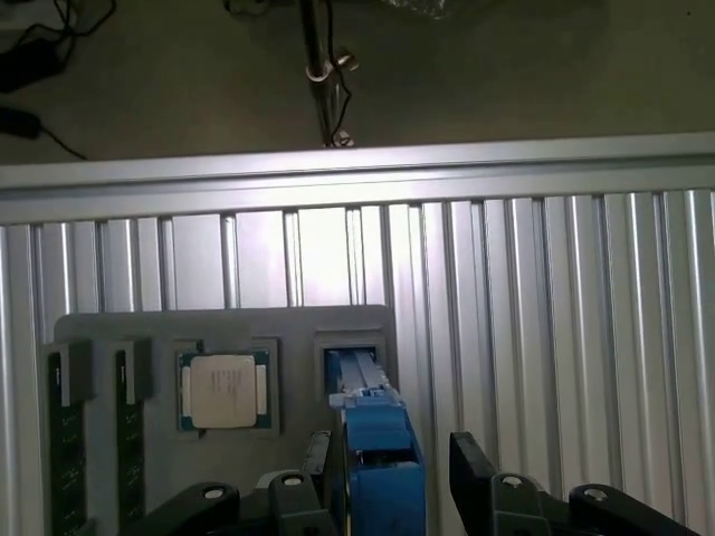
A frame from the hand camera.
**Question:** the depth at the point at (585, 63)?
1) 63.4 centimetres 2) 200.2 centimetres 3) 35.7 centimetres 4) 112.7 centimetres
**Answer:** 4

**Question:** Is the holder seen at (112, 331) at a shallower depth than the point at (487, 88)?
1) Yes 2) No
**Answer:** 1

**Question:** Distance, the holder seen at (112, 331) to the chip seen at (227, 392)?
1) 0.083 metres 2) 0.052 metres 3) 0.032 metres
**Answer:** 1

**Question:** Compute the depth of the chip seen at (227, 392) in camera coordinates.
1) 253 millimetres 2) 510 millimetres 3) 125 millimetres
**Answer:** 1

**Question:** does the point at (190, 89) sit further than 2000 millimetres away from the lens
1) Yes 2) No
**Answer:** 2

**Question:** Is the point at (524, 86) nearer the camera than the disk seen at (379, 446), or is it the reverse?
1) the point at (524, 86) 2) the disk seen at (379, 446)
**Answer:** 2

